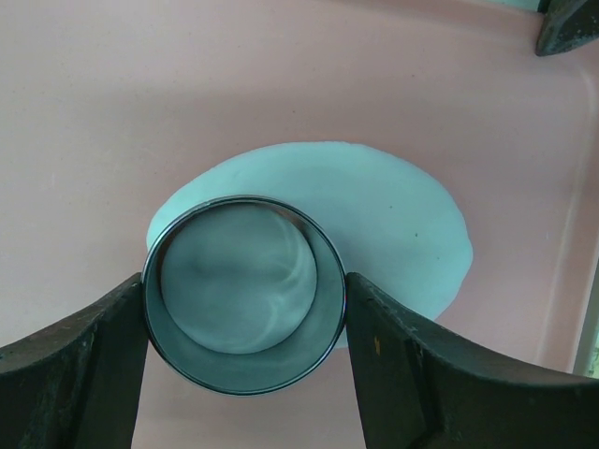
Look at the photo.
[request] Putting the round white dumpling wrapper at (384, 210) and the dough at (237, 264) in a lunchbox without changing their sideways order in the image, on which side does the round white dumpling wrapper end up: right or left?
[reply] right
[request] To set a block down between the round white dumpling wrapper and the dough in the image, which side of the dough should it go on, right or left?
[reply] right
